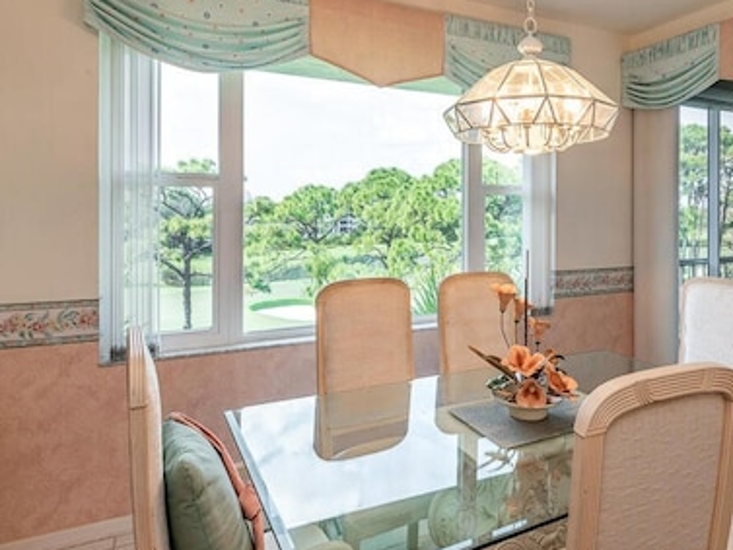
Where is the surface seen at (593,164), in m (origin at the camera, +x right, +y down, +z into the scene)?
(1.50, -0.73, 3.48)

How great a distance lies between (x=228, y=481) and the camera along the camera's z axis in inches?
54.3

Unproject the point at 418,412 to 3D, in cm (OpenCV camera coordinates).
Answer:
(20, 48, 206)

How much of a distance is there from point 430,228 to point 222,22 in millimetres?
1505

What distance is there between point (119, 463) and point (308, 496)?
143 cm

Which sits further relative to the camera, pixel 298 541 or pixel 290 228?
pixel 290 228

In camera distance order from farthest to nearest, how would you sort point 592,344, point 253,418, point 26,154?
point 592,344, point 26,154, point 253,418

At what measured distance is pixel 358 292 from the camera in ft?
8.13

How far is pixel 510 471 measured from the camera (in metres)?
1.60

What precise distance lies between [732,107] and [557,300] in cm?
162

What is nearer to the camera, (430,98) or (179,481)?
(179,481)

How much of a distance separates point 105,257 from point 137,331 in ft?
4.45

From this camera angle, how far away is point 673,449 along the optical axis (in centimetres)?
92

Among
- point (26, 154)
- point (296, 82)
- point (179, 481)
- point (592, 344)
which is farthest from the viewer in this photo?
point (592, 344)

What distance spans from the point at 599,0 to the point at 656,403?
2843 millimetres

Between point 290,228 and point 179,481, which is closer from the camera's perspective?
point 179,481

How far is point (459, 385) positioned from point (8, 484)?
179cm

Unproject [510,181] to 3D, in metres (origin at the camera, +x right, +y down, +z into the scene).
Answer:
(0.91, -0.59, 3.42)

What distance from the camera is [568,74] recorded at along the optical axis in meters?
1.62

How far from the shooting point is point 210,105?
2838 millimetres

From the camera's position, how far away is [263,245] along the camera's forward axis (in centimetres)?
300

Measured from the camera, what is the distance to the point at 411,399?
7.20 feet

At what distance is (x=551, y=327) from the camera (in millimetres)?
3413
